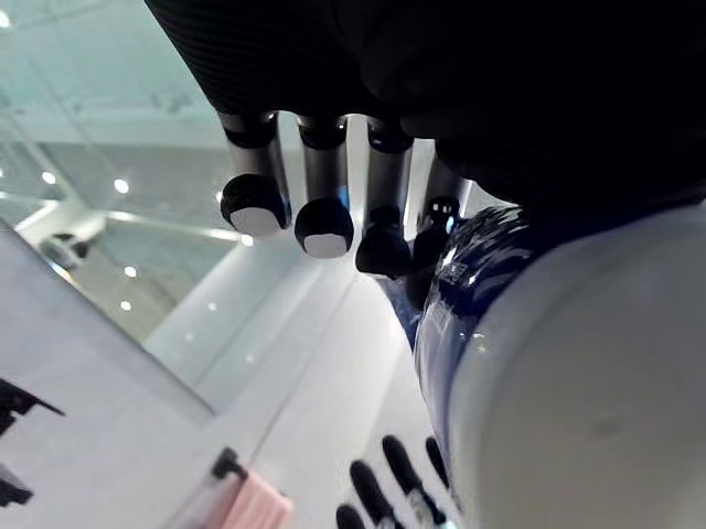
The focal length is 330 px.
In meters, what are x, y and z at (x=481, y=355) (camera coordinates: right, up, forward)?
(0.023, -0.015, 0.064)

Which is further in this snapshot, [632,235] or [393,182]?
[393,182]

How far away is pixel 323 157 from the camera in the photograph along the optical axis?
0.390 feet

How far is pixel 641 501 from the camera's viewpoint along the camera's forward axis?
50 millimetres

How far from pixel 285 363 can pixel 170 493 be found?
0.395m

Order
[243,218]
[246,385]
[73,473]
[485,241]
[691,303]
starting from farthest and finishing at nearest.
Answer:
[246,385] → [73,473] → [243,218] → [485,241] → [691,303]

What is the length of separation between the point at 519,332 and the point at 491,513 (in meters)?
0.033

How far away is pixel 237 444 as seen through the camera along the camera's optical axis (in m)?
0.848

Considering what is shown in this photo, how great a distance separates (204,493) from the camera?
30.00 inches

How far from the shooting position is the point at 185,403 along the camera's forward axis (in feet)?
2.413

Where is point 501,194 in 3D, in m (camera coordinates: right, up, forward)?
(0.030, 0.017, 0.072)

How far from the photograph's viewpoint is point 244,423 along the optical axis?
86.6 cm

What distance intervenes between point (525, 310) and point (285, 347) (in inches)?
39.26

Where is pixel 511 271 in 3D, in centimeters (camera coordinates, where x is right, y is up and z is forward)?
(3.0, 0.1, 6.8)

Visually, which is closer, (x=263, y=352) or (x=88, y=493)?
(x=88, y=493)

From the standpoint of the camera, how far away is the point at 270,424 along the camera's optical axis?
93.5cm

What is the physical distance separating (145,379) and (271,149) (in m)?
0.729

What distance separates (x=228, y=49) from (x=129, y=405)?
757 mm

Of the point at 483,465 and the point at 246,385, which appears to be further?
the point at 246,385

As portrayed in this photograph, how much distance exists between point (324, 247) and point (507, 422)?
83 mm

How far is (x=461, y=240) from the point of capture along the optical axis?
0.304 ft

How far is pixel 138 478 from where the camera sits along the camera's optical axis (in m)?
0.636

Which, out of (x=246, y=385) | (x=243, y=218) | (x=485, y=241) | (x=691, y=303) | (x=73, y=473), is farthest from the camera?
(x=246, y=385)
